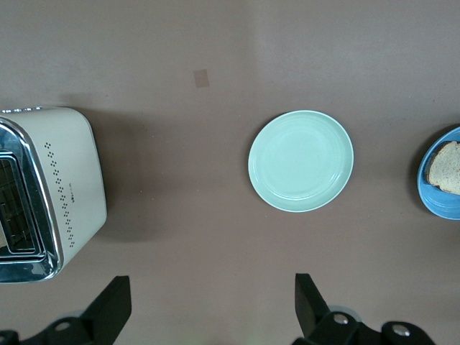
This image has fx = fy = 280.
Query: What is the distance that the fingertips are from the plate located at <300, 154>?
Result: 16.2 inches
Query: What's the approach-axis offset to the toaster from the fingertips?
Result: 8.9 inches
Query: Is the toaster left or right of the robot hand?
Result: Left
